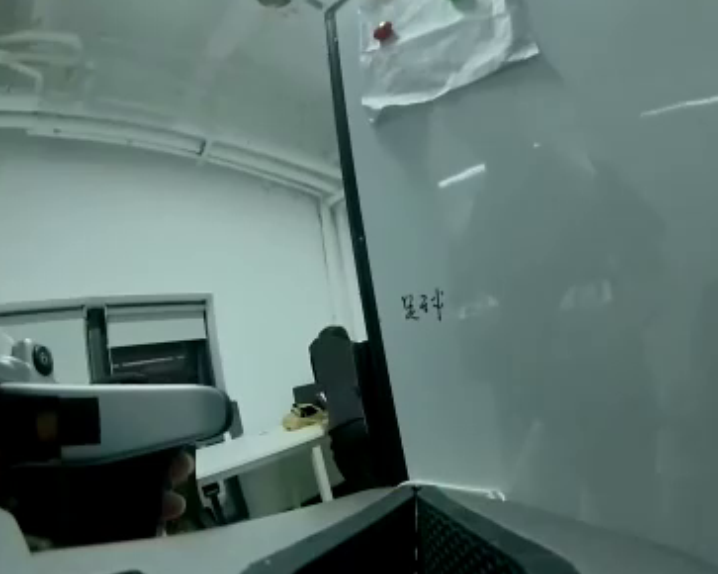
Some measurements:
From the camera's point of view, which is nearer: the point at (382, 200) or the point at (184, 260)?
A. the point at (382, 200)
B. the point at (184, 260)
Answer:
A. the point at (382, 200)
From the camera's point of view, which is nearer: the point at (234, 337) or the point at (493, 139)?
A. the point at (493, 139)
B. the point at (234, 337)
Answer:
A. the point at (493, 139)
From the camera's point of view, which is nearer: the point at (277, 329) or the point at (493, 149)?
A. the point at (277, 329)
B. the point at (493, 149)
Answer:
B. the point at (493, 149)
